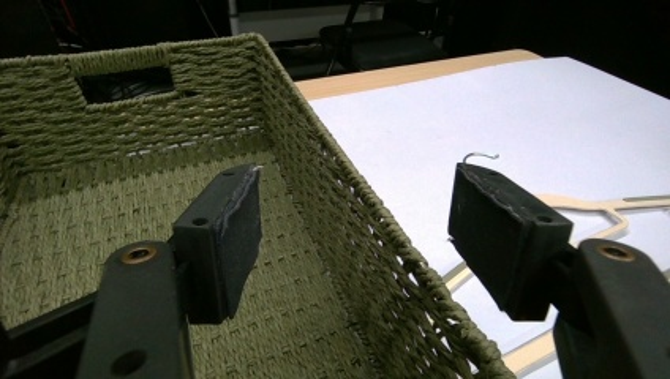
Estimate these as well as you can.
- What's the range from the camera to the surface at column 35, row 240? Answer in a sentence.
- Looking through the camera, the surface at column 35, row 240 is about 28.9cm away.
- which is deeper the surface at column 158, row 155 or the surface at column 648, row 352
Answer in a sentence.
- For the surface at column 158, row 155 versus the surface at column 648, row 352, the deeper object is the surface at column 158, row 155.
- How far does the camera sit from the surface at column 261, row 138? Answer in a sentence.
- The camera is separated from the surface at column 261, row 138 by 40.5cm.
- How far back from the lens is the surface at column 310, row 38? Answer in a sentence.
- Relative to the camera, the surface at column 310, row 38 sits at a depth of 189.0cm.
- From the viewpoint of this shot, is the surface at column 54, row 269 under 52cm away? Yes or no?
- yes
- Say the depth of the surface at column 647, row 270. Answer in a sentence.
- The z-distance from the camera to the surface at column 647, row 270 is 6.6cm.
